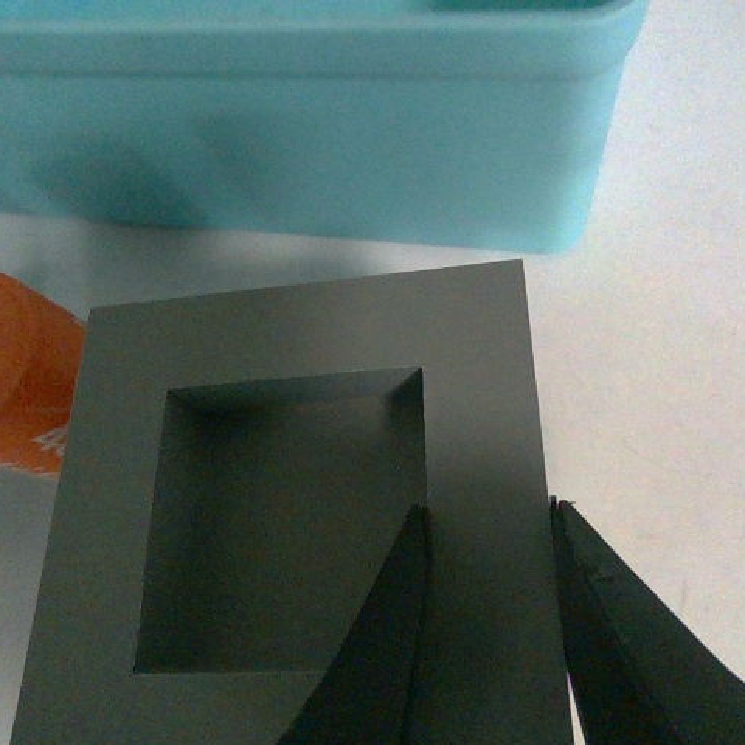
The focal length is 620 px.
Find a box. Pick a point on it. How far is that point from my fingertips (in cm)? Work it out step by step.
Where the fingertips would meet: at (463, 518), depth ≈ 10.0 cm
Box: at (261, 433), depth ≈ 11.9 cm
Forward = object depth − fingertip depth = 11.9 − 10.0 = 1.9 cm
Right of the fingertips ≈ -3.7 cm
Down from the fingertips ≈ -1.2 cm
Total distance = √(forward² + right² + down²) = √(1.9² + (-3.7)² + (-1.2)²) = 4.3 cm
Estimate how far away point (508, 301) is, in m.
0.106
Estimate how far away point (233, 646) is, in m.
0.106
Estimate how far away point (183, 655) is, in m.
0.104
